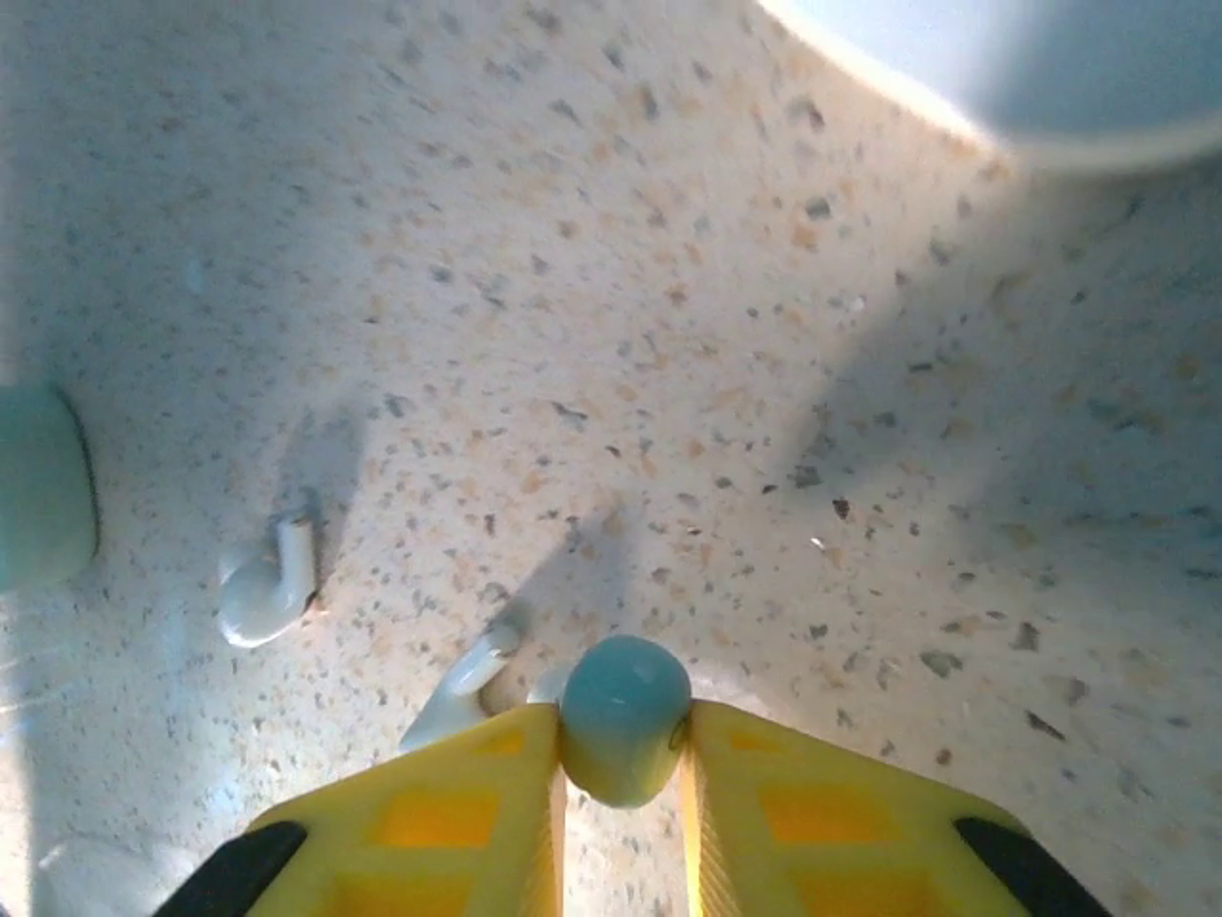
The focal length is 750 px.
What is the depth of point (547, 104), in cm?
10.6
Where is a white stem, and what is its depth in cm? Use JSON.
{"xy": [468, 684], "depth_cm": 12.6}
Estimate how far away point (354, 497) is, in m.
0.146
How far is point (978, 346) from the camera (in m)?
0.079
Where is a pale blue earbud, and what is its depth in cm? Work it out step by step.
Location: (621, 711)
Edge pixels: (598, 801), (642, 639)
Size in the image = √((642 - 598)² + (801 - 639)²) = 168 px
Physical size ≈ 2.0 cm
Depth = focal length × physical size / size in the image = 750 × 2.0 / 168 = 8.9 cm
